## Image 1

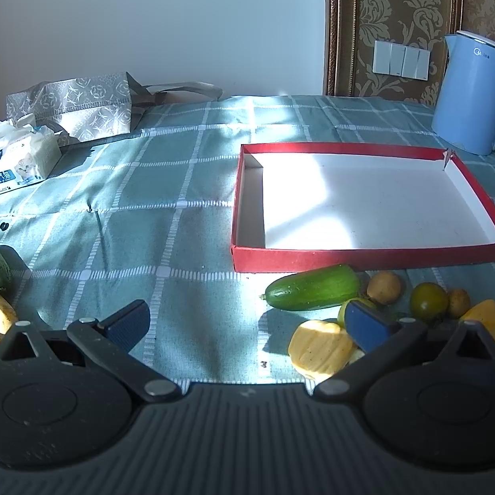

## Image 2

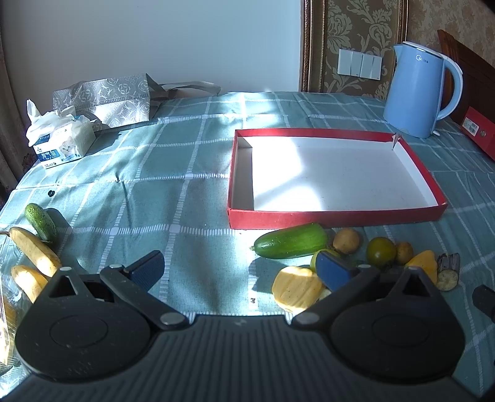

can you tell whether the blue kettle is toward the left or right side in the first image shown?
right

